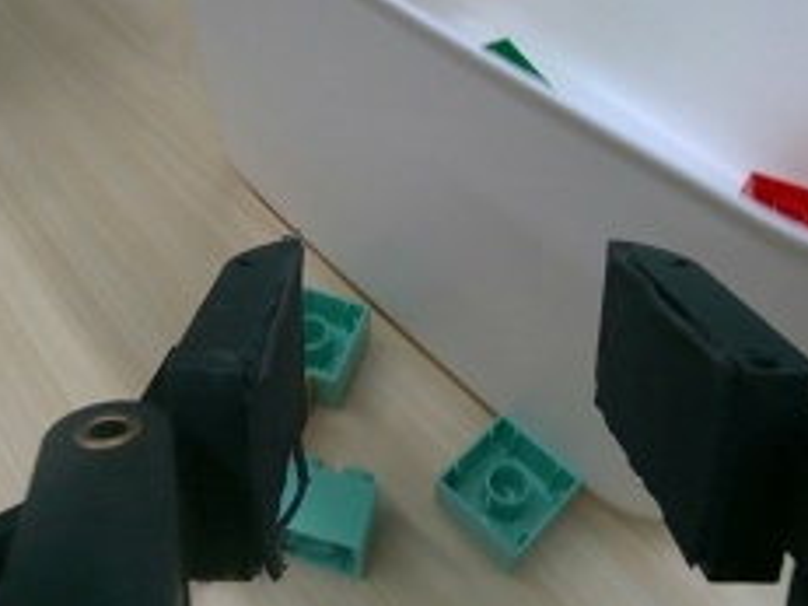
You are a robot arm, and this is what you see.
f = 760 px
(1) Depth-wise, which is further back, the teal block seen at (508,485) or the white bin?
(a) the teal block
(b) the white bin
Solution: b
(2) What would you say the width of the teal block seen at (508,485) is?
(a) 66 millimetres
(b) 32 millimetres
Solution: b
